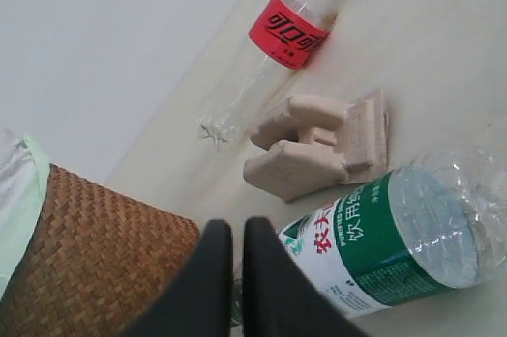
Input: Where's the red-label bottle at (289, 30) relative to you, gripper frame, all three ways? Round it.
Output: Right: 0.05 metres, up: 0.00 metres and forward: 0.33 metres.
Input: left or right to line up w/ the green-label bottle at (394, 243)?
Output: Right.
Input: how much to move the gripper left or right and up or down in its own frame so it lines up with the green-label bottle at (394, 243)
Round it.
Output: Right: 0.08 metres and down: 0.06 metres.
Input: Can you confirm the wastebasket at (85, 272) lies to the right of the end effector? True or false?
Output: False.
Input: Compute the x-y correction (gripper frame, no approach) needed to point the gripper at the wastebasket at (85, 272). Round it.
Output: Left: 0.12 metres and down: 0.18 metres.
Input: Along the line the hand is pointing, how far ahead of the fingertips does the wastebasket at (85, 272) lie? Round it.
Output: 0.23 metres.
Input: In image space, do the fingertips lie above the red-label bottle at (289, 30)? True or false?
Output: False.
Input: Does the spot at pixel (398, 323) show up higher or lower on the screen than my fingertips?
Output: Lower.
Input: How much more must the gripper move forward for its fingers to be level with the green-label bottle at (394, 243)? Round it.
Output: 0.09 metres.
